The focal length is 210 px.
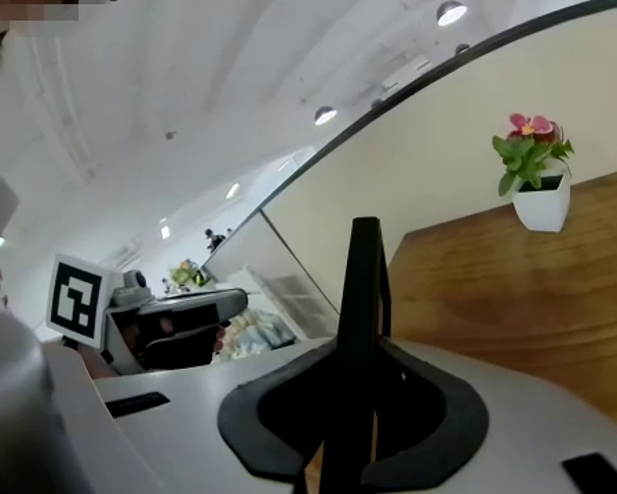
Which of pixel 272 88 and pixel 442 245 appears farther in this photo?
pixel 272 88

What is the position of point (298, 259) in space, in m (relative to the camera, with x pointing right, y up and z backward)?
(-0.043, -0.050, -0.855)

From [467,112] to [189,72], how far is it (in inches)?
159.46

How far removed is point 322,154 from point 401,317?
40.2cm

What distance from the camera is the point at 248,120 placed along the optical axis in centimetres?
409.3

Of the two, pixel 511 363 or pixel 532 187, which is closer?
pixel 511 363

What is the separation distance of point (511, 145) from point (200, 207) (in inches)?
207.19

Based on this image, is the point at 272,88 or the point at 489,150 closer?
the point at 489,150

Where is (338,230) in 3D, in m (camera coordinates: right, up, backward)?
(0.084, 0.048, -0.593)

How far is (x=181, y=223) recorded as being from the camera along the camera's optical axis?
4.51 m

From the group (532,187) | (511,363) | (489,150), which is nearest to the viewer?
(511,363)

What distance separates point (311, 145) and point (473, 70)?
542.4 cm

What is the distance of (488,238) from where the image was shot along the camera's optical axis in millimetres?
240

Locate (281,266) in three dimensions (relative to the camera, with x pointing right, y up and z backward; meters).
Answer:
(-0.126, -0.089, -0.984)

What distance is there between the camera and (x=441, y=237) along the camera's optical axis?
0.33 m

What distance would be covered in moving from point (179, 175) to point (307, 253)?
4.39m

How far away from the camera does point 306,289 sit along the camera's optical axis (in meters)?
0.97

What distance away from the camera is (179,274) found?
130.4 cm

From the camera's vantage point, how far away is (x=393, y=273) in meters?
0.35

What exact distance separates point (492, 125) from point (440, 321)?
315 millimetres

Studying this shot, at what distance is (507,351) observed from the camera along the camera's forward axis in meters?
0.12

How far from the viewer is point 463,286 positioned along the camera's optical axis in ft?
0.70

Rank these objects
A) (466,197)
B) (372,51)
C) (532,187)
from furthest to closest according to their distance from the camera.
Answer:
1. (372,51)
2. (466,197)
3. (532,187)
